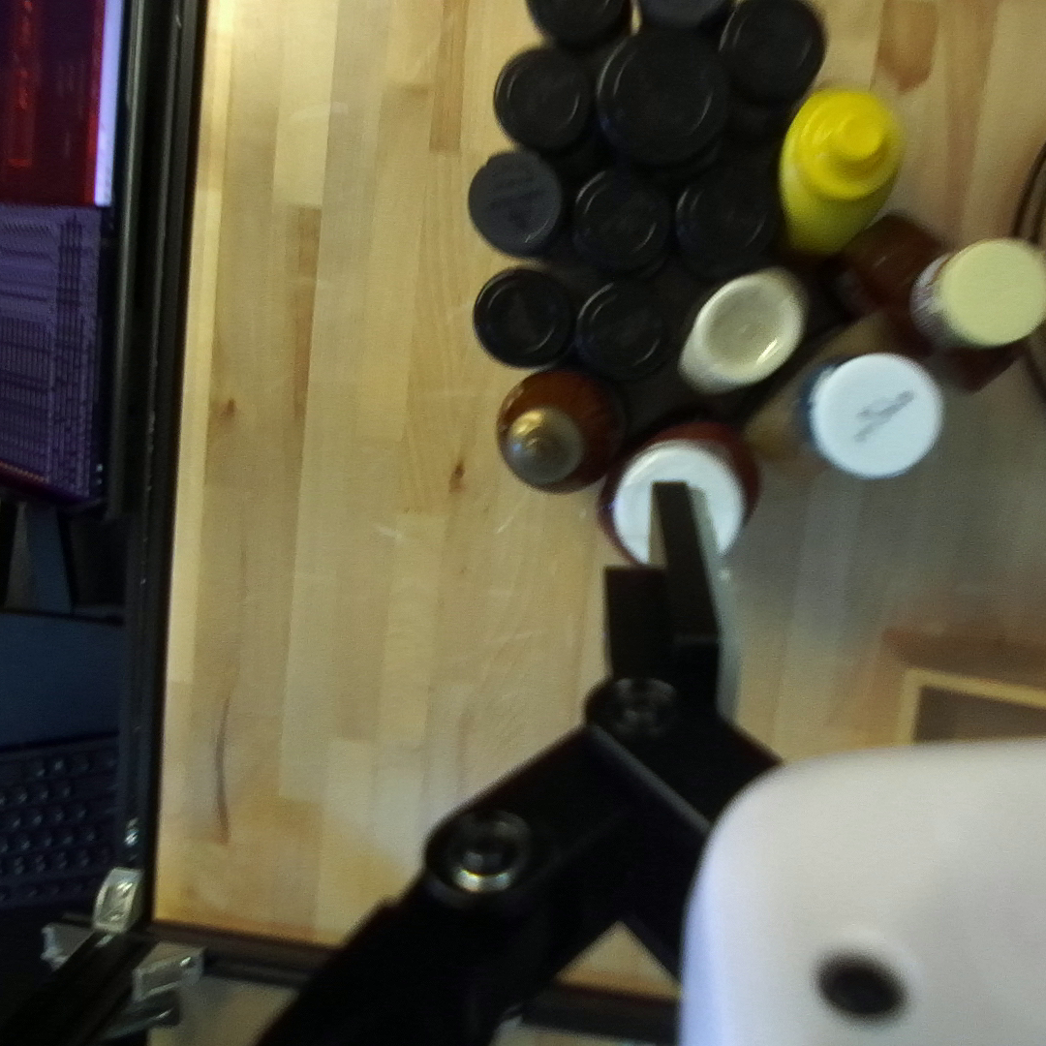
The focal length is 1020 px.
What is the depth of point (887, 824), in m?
0.085
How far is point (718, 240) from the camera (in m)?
0.435
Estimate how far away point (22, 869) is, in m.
0.832
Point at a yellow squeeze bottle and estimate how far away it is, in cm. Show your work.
Location: (840, 158)
Edge pixels: (841, 89), (841, 248)
Span in the image = 248 - 89 = 159 px
True span ≈ 6.6 cm
Distance from the camera = focal length · true span / span in the image = 1020 · 6.6 / 159 = 42.3 cm
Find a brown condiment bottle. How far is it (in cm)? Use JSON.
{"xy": [562, 415], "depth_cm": 40.8}
